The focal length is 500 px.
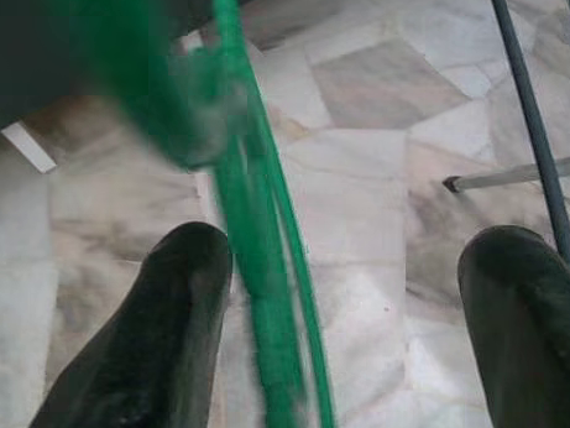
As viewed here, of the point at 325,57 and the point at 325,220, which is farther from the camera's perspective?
the point at 325,57

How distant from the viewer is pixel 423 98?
1.016 m

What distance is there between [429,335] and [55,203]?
755 millimetres

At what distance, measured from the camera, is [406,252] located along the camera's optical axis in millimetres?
856

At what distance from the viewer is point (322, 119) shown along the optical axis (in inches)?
40.29

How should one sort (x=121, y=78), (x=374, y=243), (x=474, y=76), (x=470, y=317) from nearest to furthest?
1. (x=121, y=78)
2. (x=470, y=317)
3. (x=374, y=243)
4. (x=474, y=76)

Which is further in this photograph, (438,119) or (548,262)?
(438,119)

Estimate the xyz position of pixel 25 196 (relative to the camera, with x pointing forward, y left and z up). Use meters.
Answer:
(1.022, 0.521, 0.035)

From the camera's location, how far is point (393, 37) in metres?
1.109

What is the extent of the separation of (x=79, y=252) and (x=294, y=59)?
0.604 meters

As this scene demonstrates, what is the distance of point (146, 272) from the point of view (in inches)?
3.23

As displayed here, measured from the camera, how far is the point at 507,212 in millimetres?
869

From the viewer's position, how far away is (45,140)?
108.7 cm

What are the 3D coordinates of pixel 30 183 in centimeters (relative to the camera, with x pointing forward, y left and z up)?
(103.7, 51.8, 6.1)

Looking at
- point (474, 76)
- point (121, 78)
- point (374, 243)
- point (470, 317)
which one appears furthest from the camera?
point (474, 76)

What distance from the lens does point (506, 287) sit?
80 mm

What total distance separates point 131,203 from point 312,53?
0.508 metres

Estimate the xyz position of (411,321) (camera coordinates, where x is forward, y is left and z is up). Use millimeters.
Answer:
(796, -207, -175)

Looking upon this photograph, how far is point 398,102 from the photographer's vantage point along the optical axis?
1019mm

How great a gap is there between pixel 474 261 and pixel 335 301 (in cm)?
75.0

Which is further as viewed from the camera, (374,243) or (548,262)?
(374,243)

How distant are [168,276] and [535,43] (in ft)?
3.891

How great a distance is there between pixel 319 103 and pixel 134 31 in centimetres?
99.1
